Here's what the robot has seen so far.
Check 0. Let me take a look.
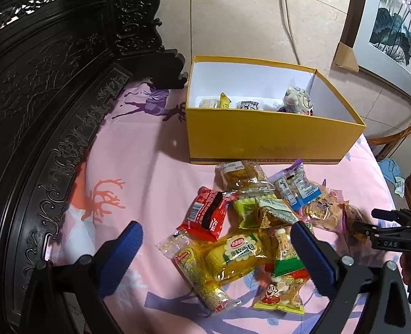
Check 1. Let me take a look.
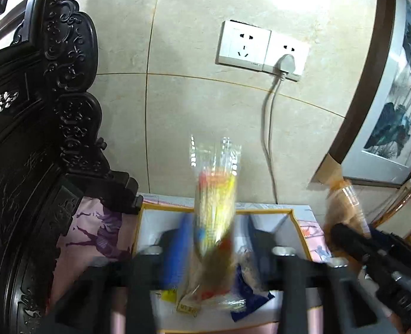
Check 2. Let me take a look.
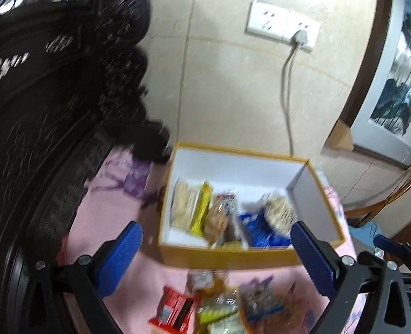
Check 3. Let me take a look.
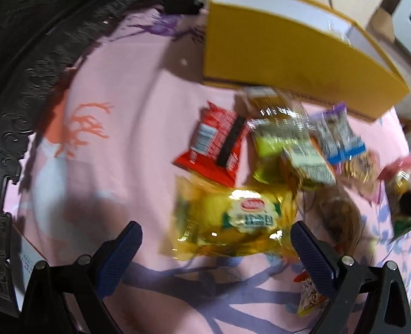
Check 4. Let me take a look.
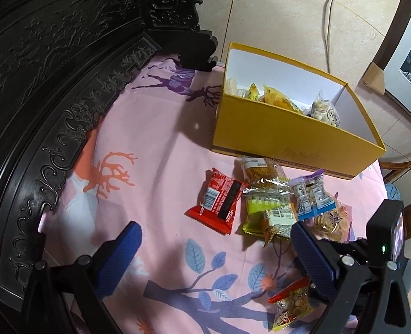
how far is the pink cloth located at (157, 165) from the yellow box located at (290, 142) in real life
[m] 0.214 m.
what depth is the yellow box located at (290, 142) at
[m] 0.258 m.
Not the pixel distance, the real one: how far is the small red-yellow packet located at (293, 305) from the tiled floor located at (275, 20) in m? 0.617 m.
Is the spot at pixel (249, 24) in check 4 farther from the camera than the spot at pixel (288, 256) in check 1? Yes.
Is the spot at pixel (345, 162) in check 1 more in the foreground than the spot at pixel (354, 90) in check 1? No.
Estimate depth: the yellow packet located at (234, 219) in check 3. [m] 0.134 m.
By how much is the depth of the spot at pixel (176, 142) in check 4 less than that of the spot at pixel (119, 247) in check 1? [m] 0.050 m.
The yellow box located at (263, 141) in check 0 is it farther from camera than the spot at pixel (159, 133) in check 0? No.
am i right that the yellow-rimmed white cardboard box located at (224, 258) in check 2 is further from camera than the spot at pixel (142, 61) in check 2 No.
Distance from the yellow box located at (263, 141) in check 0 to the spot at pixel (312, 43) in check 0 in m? 0.441 m.
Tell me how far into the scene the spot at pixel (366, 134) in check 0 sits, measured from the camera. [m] 0.668 m.
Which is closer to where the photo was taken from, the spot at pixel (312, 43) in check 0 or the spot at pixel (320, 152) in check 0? The spot at pixel (320, 152) in check 0.
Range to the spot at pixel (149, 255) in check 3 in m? 0.155 m.
